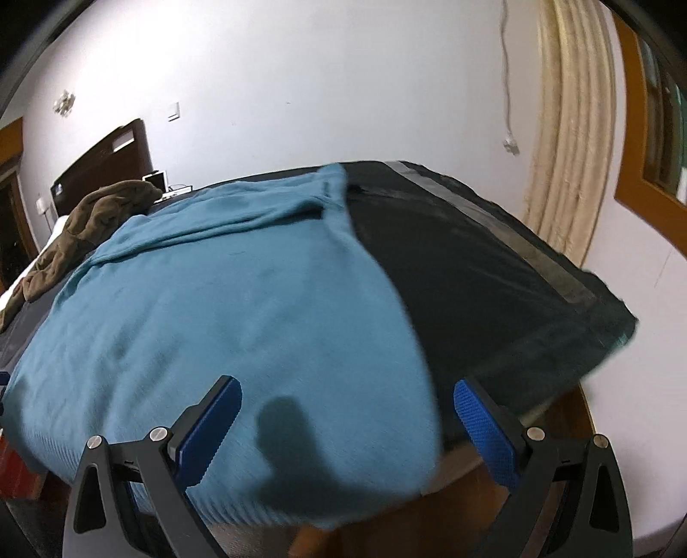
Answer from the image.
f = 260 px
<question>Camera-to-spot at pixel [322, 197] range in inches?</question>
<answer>11.8</answer>
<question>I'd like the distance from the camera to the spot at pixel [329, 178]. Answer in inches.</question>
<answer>14.3</answer>
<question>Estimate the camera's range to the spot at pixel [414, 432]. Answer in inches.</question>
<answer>4.4</answer>
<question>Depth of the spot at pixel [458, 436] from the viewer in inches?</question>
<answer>4.4</answer>
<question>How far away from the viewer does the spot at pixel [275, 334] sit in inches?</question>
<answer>6.6</answer>
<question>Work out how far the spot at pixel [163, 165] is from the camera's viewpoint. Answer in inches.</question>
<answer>41.2</answer>
